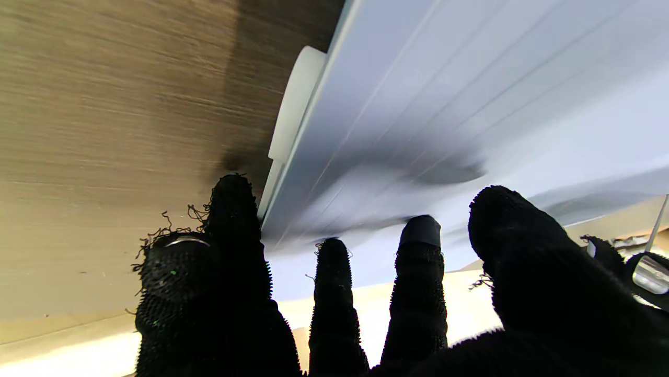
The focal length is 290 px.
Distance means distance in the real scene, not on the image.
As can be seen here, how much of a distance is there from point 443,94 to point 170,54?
6.6cm

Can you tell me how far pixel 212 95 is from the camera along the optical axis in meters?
0.080

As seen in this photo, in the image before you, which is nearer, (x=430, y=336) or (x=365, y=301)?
(x=430, y=336)

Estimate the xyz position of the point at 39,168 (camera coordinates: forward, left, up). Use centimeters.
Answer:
(9.3, 9.6, 0.6)

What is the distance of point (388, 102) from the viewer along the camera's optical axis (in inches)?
2.77

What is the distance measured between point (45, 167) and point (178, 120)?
0.165ft

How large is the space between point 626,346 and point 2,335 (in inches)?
21.97

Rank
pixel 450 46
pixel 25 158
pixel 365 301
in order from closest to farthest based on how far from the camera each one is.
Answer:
1. pixel 450 46
2. pixel 25 158
3. pixel 365 301

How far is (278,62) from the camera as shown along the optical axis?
74 mm

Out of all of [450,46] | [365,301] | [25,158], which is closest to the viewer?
[450,46]

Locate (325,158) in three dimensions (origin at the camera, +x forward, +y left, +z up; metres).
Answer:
(0.087, 0.001, 0.009)

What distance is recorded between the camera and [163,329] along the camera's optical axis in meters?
0.061

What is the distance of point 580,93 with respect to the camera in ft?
0.262

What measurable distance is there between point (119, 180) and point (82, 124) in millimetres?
34

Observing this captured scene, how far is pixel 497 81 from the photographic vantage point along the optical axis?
0.229 ft

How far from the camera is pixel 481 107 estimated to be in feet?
0.254

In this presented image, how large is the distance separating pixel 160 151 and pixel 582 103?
0.135 m

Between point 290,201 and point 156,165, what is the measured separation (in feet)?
0.167

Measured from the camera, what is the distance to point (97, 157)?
0.309 ft

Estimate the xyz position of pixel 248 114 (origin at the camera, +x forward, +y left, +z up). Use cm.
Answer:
(8.9, 2.5, 2.3)

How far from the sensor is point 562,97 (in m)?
0.080

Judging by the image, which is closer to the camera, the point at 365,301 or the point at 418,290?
the point at 418,290
